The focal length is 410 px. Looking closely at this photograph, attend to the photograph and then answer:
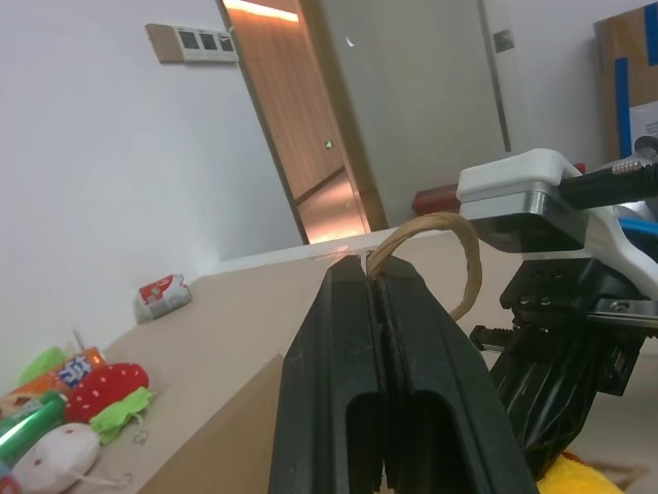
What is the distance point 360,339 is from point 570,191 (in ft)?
0.386

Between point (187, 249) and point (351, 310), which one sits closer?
point (351, 310)

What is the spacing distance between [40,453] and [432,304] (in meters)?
0.488

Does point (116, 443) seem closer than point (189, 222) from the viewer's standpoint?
Yes

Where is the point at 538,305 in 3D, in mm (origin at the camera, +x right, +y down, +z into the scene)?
(89, 24, 170)

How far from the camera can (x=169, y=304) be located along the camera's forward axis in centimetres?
79.0

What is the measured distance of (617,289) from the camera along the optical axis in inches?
6.25

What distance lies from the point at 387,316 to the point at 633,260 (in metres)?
0.137

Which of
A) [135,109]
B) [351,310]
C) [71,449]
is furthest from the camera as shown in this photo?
[135,109]

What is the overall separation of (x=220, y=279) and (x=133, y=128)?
372mm

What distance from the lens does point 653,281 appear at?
15.3 cm

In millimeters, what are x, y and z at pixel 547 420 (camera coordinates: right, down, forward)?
(76, 60, 139)

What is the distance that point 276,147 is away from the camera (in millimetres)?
1337

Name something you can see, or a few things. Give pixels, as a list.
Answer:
- plain wooden door (330, 133)

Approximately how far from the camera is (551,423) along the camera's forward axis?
0.139 m

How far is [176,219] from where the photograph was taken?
0.916 metres

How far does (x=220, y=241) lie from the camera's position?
1032 millimetres

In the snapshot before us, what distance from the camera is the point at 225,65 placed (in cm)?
116.2
